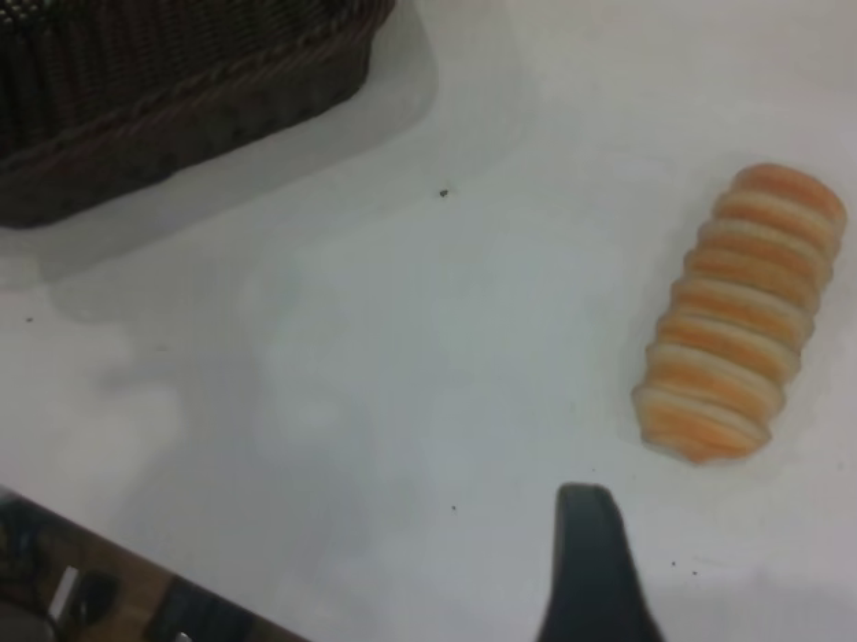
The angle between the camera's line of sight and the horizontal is 68 degrees.
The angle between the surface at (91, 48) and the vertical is 76 degrees.
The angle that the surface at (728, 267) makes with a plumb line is 69 degrees.
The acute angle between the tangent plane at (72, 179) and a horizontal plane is 80 degrees.
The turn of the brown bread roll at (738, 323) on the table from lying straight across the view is 65 degrees.
